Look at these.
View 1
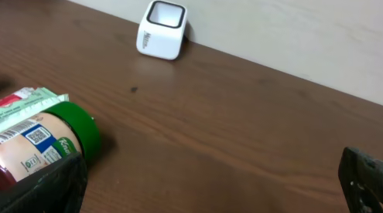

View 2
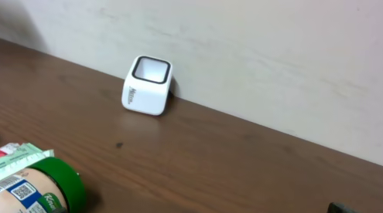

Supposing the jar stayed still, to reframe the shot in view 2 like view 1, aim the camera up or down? down
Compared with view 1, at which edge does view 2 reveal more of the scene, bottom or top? top
